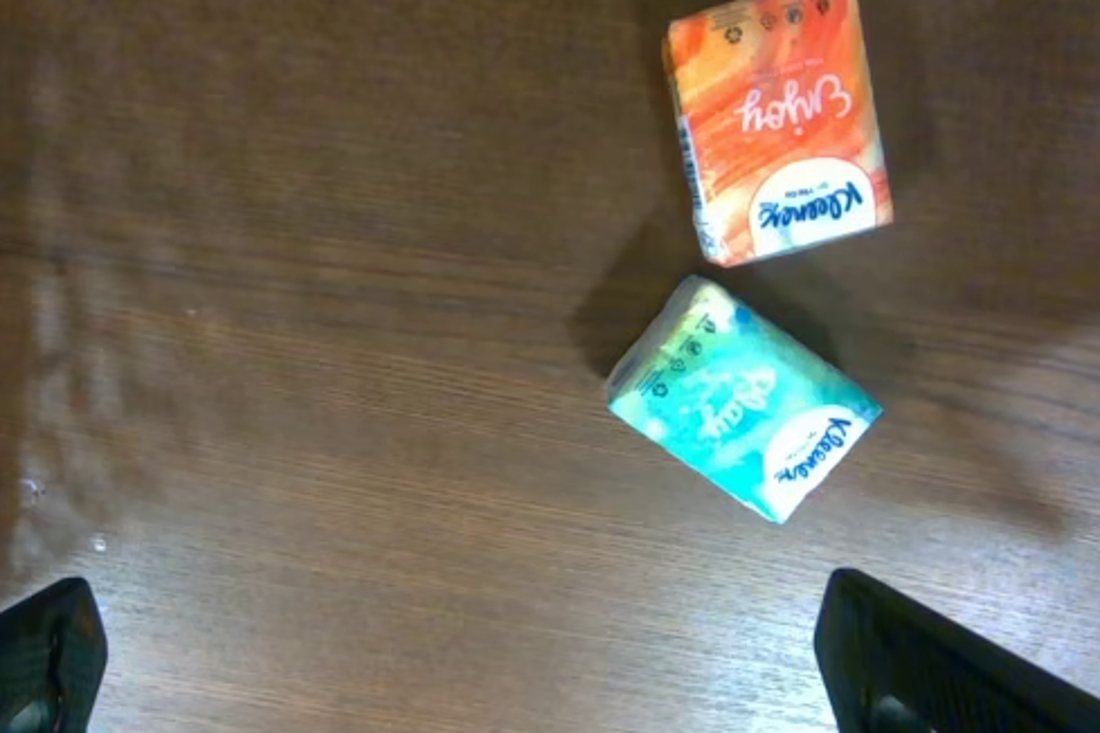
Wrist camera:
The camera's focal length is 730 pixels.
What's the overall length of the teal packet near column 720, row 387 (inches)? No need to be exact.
3 inches or so.

